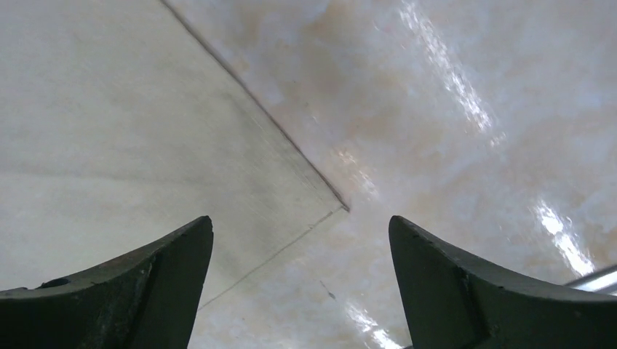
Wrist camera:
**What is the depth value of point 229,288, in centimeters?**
28.6 centimeters

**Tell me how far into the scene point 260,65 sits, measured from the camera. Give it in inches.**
7.9 inches

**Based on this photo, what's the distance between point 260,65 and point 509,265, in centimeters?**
23.1 centimeters

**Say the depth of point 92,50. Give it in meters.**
0.214 meters

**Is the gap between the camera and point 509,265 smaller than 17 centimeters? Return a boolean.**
false

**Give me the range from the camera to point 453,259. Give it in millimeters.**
92 millimeters

